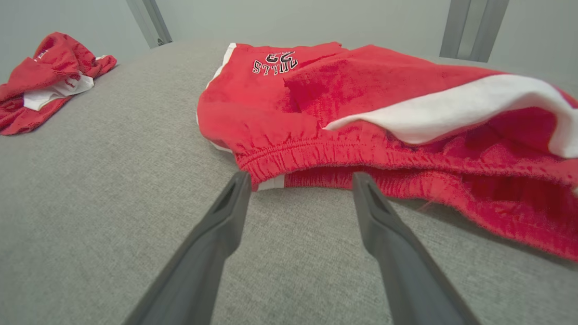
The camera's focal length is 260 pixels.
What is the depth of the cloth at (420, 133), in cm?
15.9
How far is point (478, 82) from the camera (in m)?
0.137
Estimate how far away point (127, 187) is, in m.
0.207
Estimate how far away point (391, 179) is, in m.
0.151
